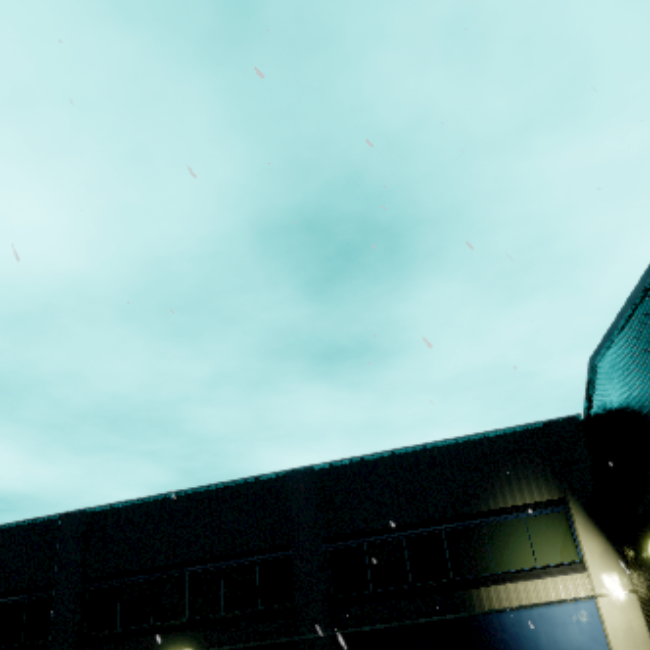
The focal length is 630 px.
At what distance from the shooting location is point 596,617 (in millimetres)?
15336

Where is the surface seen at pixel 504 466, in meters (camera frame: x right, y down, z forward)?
(5.23, 4.27, 18.02)

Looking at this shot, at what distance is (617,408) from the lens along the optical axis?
1505 cm

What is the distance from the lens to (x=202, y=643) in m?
17.3

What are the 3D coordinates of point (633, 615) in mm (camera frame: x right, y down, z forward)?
(7747, 7383, 15007)

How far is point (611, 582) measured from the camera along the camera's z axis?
50.9 ft

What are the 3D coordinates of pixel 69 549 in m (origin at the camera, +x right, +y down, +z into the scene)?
(-8.43, 7.47, 19.67)

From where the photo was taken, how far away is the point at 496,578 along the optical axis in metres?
16.4

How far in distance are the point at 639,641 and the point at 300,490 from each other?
9890mm

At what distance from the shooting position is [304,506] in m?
18.6

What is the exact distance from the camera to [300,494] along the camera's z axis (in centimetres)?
1881

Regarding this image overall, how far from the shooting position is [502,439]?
727 inches

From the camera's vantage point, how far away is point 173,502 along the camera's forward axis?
19929 mm
